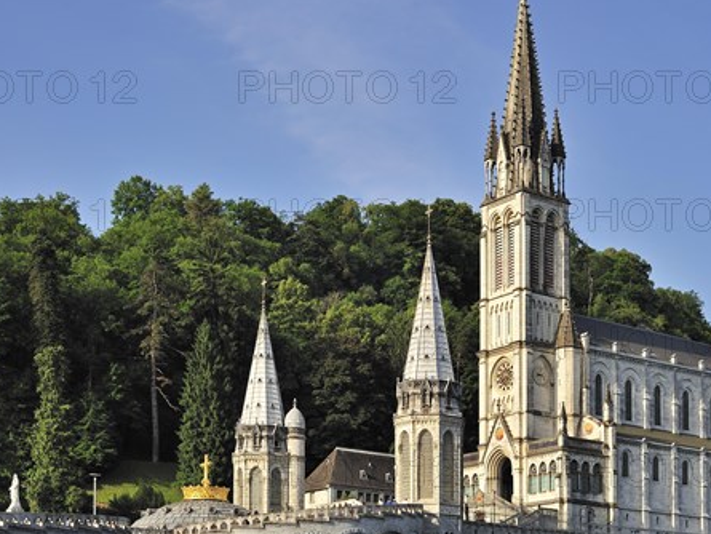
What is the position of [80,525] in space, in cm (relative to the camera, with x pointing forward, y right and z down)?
(7411, -1184, 1112)

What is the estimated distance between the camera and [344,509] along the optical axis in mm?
79043

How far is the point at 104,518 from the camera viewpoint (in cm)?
7672

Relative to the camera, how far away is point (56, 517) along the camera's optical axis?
73446 millimetres

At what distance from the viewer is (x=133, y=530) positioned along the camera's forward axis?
80.0 metres

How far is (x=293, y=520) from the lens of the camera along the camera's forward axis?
3092 inches

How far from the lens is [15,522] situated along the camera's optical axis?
70786 mm

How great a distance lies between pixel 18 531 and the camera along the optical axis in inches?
2779

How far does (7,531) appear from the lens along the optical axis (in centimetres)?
6998

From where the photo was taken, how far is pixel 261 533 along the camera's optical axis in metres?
78.8
